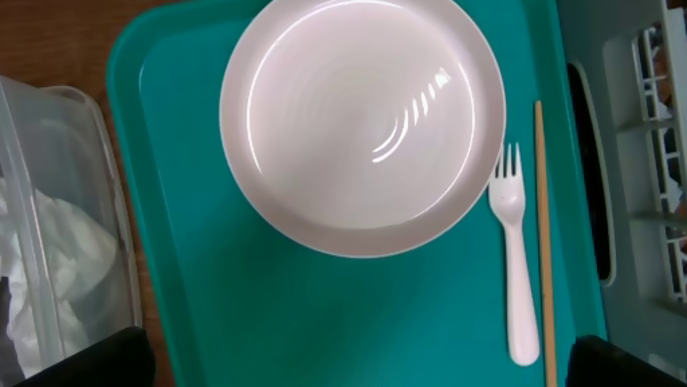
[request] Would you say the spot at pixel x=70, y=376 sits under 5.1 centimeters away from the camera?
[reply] no
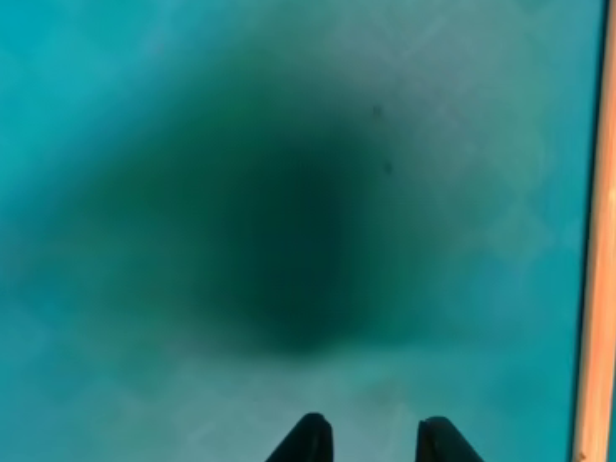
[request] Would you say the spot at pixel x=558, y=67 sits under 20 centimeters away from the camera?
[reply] yes
